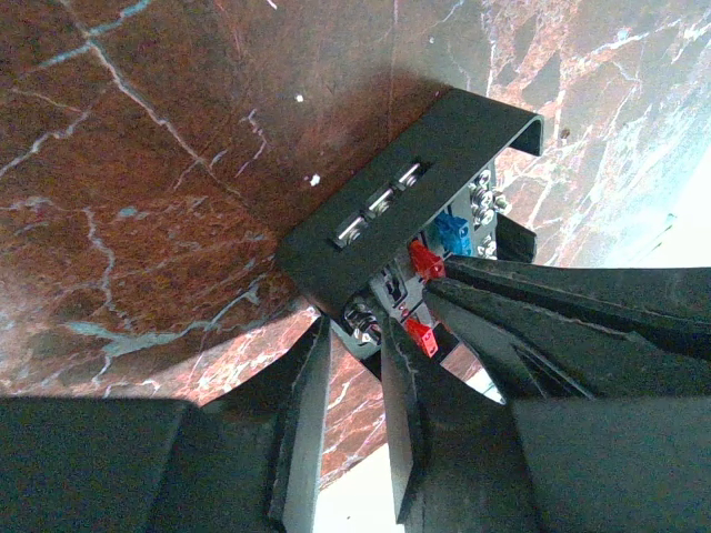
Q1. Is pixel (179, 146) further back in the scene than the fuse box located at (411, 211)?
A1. No.

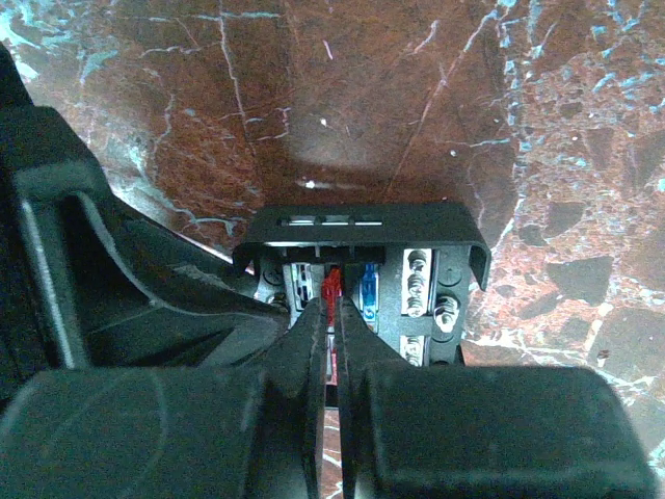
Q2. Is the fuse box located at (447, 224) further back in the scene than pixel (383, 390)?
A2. Yes.

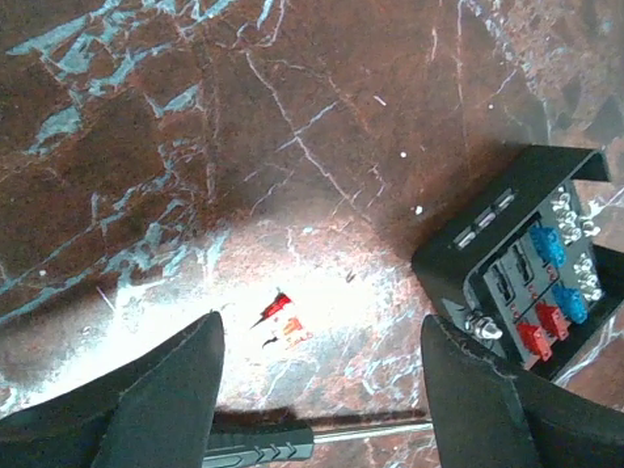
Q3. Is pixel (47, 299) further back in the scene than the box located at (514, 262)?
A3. No.

